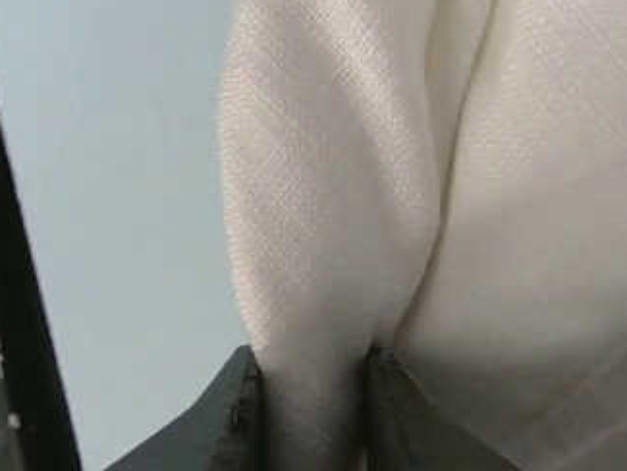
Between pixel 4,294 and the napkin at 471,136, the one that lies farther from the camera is pixel 4,294.
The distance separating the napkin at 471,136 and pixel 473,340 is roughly 3.6cm.
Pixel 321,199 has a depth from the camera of 12.6cm.
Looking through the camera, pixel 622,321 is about 11.6cm away.
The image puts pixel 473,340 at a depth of 13.5cm.
